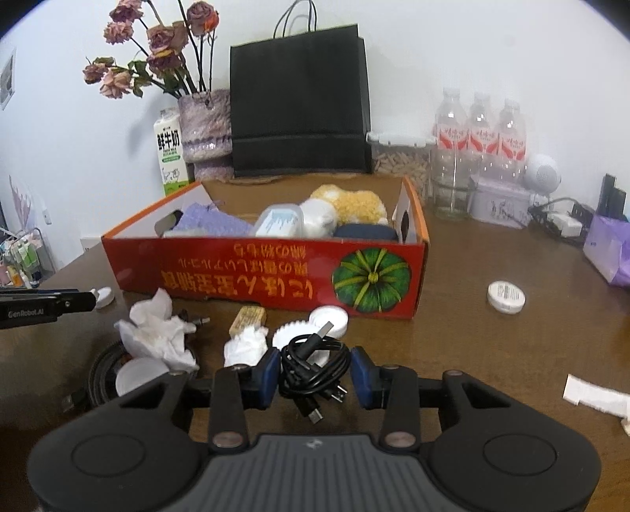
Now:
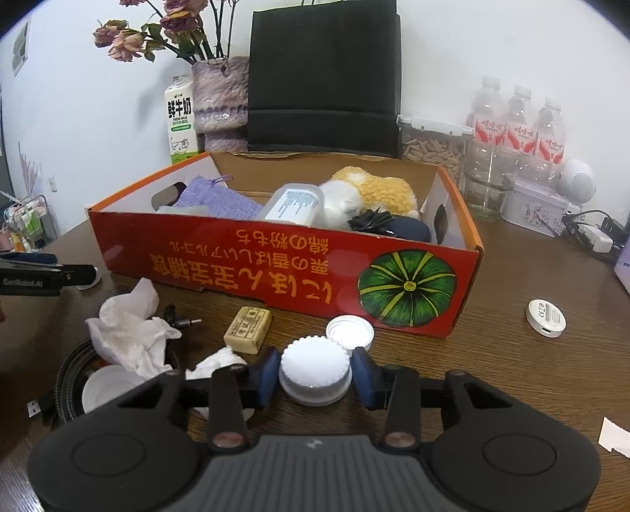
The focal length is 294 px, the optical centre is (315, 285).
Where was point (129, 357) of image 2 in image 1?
[155, 347]
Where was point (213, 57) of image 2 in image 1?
[196, 91]
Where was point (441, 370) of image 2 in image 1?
[408, 347]
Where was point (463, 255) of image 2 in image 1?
[412, 248]
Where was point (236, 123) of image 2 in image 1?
[222, 152]
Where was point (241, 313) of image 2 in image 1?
[242, 312]
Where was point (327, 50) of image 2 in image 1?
[299, 79]
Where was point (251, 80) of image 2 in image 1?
[233, 111]
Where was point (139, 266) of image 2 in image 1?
[150, 283]
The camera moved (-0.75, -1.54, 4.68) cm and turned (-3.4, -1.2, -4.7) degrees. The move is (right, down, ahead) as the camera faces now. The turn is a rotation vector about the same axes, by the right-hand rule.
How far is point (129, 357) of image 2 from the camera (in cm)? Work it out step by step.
In image 1: (155, 347)
Lens distortion: too large to triangulate
Depth: about 13.0 cm
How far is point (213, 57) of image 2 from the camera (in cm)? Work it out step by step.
In image 1: (196, 91)
Lens distortion: too large to triangulate
Depth: about 39.9 cm
